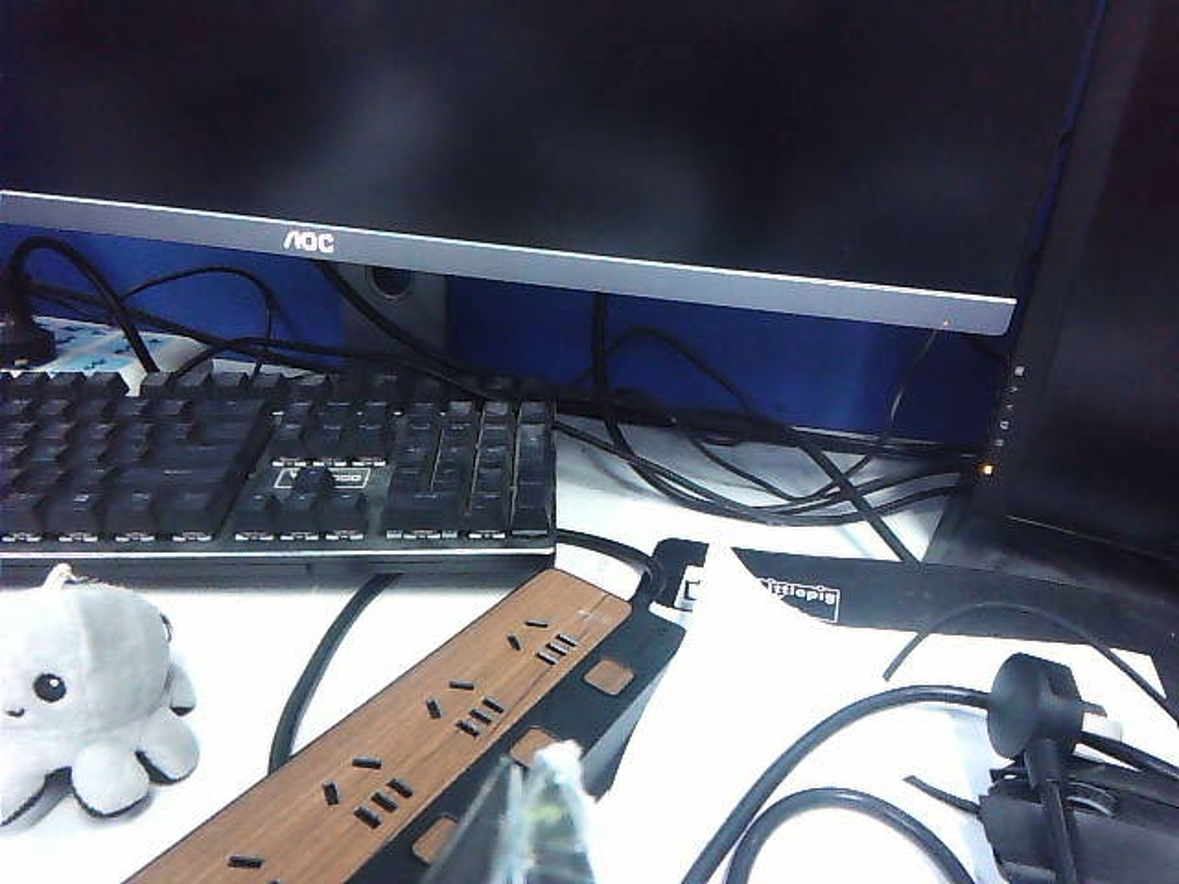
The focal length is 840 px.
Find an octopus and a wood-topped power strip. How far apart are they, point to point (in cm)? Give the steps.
Octopus: at (83, 691), depth: about 26.3 cm
Wood-topped power strip: at (408, 739), depth: about 26.4 cm
Gap in the image plane: about 10.2 cm
Depth gap = 26.4 - 26.3 = 0.1 cm
Straight-line distance = sqrt(gap in the image plane^2 + depth gap^2) = sqrt(10.2^2 + 0.1^2) = 10.2 cm
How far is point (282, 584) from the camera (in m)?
0.383
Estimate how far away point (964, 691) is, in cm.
32.9
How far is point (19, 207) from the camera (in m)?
0.401
